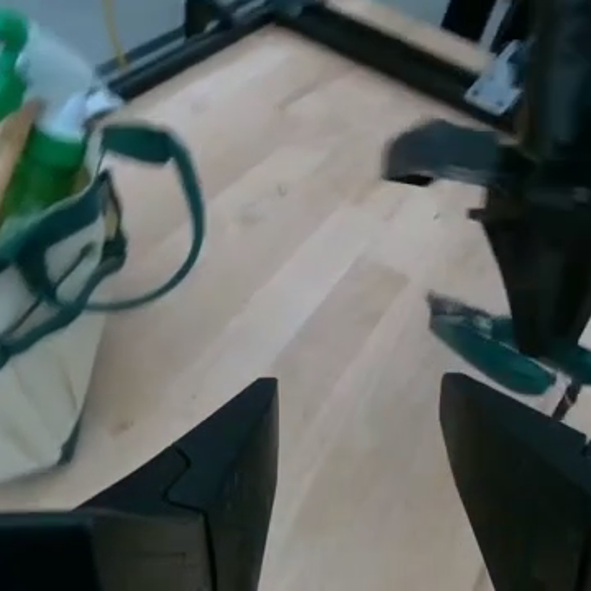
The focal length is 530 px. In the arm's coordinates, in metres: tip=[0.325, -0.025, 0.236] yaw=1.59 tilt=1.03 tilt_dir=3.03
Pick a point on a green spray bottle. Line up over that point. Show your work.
Green spray bottle: at (27, 69)
Spot straight below the gripper: below the picture
Error right in the picture ≈ -0.132 m
Error up in the picture ≈ 0.188 m
Picture right, in the arm's axes = (cos(yaw), sin(yaw)) = (cos(1.59), sin(1.59)) = (-0.019, 1.000)
Picture up, in the arm's axes = (-sin(yaw), cos(yaw)) = (-1.000, -0.019)
Move = error right × picture right + error up × picture up = -0.132 × (-0.019, 1.000) + 0.188 × (-1.000, -0.019) = (-0.185, -0.136) m
Goal = tip + move = (0.325, -0.025) + (-0.185, -0.136) = (0.140, -0.161) m
Length of the move = √((-0.185)² + (-0.136)²) = 0.230 m
Already lined up (within 0.02 m)? 0.230 ≥ 0.02, so no
